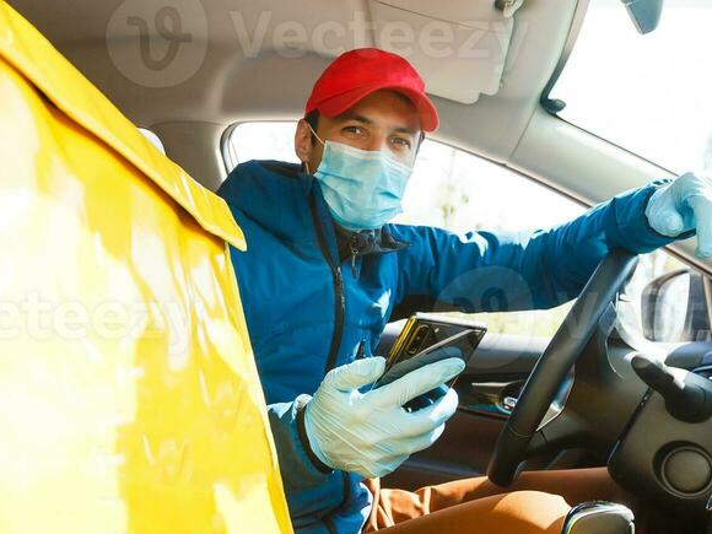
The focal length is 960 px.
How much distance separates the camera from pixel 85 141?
61 centimetres

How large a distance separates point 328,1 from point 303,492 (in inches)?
46.5

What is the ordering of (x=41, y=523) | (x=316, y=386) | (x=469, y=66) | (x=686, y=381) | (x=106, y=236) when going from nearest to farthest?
(x=41, y=523), (x=106, y=236), (x=686, y=381), (x=316, y=386), (x=469, y=66)

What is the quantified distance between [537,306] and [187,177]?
1279mm

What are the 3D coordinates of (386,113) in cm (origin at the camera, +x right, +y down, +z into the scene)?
(5, -27, 179)

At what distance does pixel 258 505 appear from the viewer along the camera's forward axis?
796 mm

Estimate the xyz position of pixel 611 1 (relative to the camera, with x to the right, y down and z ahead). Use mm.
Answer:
(483, -503, 1986)

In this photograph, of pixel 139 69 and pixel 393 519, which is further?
pixel 139 69

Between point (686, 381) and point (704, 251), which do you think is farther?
point (704, 251)

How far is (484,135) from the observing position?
233cm

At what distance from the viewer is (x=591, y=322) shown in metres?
1.43

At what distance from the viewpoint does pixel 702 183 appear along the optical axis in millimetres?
1703

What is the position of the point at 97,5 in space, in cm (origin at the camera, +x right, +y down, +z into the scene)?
(-60, -60, 223)

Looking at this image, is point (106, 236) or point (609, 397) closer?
point (106, 236)

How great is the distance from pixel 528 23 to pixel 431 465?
1.00 metres

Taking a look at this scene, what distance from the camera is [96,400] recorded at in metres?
0.55

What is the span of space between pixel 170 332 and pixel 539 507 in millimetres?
860

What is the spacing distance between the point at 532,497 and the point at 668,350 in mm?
892

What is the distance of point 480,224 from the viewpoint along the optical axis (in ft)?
6.78

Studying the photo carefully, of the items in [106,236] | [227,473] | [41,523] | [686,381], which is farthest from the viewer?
[686,381]

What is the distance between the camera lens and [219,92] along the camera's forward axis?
2.45m

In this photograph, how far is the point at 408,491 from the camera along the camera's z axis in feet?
6.70

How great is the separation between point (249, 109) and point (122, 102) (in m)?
0.33
